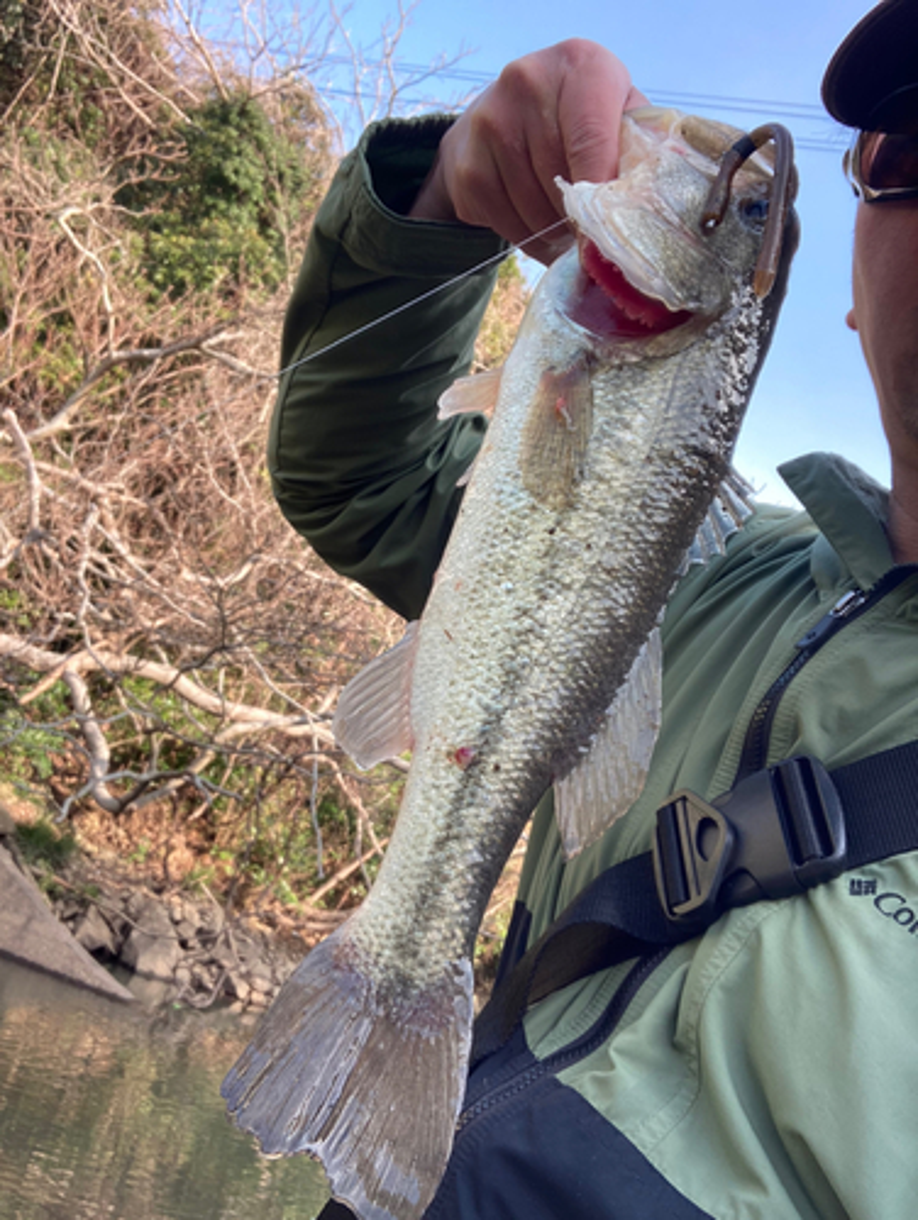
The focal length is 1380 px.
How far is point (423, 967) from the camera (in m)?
0.709
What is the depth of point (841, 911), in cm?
62.6
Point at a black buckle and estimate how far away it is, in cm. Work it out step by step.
Position in the image: (748, 843)
Opposite edges: (657, 882), (841, 801)
Apparent size = sqrt((841 - 657)^2 + (882 - 801)^2) = 201 px
Physical size: about 9.5 cm
Distance from the camera = focal length * physical size / apparent size = 1380 * 9.5 / 201 = 65.2 cm
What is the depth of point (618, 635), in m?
0.729
